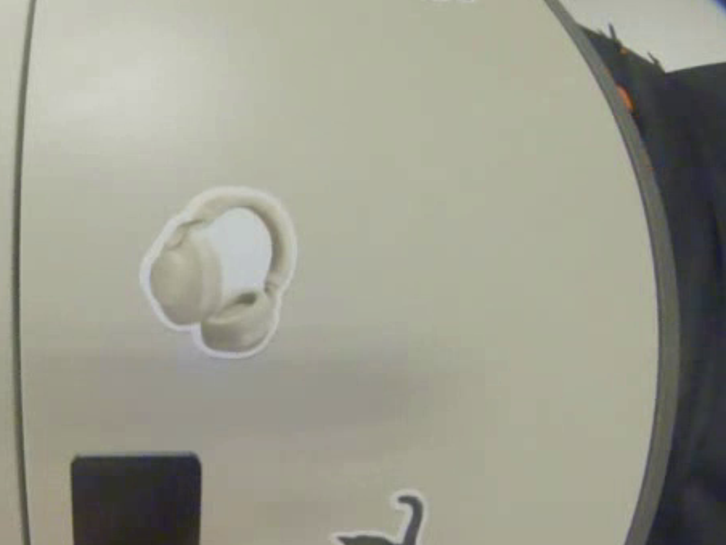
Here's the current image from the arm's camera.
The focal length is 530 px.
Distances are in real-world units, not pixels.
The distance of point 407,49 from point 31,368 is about 194 mm.
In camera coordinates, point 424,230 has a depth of 173 mm.
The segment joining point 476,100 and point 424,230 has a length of 77 mm.
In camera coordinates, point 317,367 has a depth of 148 mm.
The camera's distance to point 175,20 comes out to 161 mm.
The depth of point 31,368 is 114 mm.
